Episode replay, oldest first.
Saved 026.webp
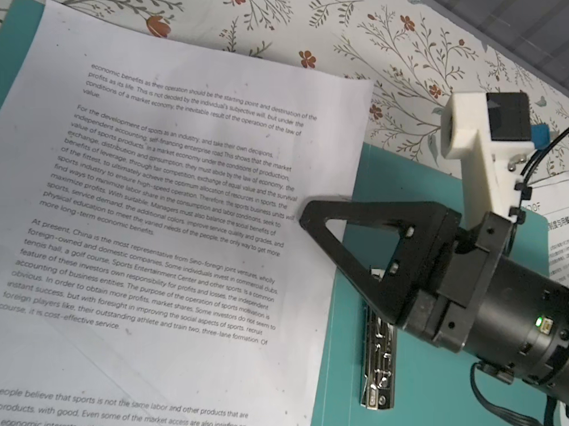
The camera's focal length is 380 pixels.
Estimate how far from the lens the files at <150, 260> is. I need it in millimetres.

Around 245 millimetres

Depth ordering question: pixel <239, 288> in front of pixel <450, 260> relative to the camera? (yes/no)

No

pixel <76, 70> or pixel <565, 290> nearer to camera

Pixel <565, 290>

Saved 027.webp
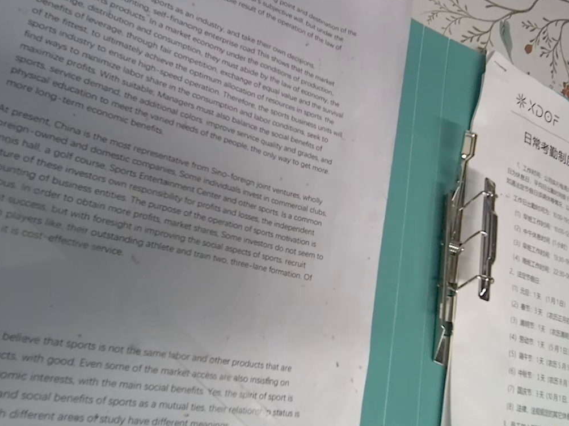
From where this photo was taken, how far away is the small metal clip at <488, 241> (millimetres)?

Around 206 millimetres

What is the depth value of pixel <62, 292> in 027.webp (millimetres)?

Around 167 millimetres

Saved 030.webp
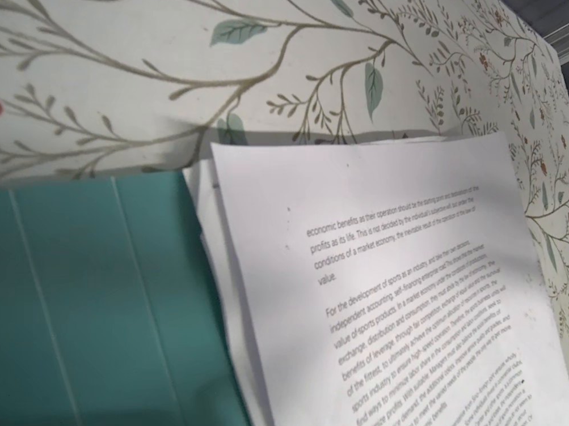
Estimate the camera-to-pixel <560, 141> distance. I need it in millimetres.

Around 418 millimetres

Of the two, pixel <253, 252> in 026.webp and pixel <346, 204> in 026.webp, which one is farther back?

Pixel <253, 252> in 026.webp

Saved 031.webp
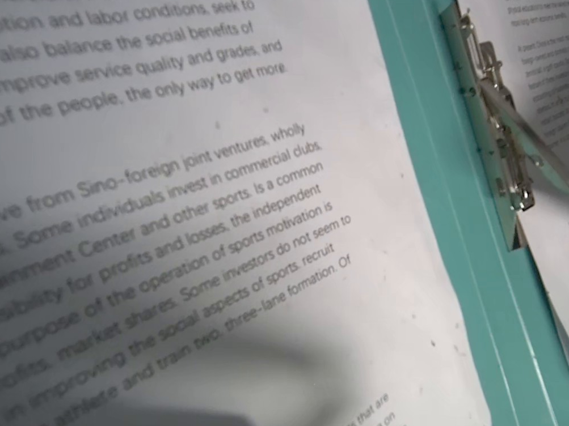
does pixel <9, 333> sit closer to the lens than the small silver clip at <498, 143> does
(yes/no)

Yes

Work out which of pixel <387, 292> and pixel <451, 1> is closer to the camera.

Pixel <387, 292>

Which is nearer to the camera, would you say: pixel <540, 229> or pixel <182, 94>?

Pixel <182, 94>

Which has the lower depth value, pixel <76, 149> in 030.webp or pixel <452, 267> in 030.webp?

Pixel <76, 149> in 030.webp

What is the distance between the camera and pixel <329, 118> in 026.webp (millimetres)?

Around 250 millimetres

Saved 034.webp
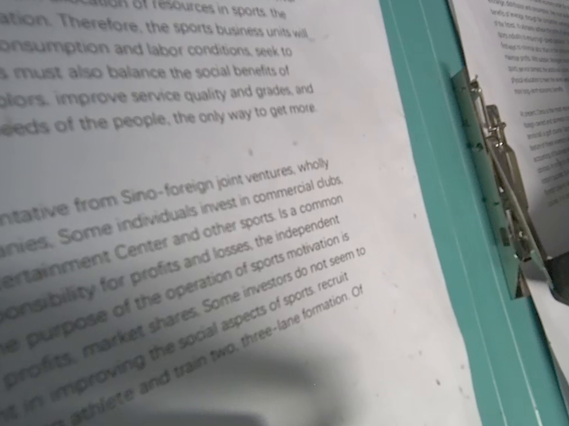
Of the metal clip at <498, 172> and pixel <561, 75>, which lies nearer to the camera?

The metal clip at <498, 172>

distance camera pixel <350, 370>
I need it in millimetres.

Around 108 millimetres

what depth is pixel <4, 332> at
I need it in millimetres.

Around 79 millimetres

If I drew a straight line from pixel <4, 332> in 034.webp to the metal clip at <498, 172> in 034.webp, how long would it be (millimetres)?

Around 165 millimetres

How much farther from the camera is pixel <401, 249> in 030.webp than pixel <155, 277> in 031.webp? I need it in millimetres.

80 millimetres

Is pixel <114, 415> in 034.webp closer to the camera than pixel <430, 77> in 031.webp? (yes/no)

Yes

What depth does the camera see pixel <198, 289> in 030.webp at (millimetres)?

Around 112 millimetres

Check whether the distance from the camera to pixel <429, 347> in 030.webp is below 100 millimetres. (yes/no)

No

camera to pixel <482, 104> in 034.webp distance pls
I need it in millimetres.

Around 158 millimetres

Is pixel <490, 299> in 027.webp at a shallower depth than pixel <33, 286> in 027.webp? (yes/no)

No

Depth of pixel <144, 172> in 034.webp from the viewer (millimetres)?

Around 96 millimetres

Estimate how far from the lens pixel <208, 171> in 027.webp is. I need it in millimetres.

Around 193 millimetres

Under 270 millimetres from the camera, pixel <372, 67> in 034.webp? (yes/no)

Yes

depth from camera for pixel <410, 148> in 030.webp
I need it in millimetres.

Around 199 millimetres

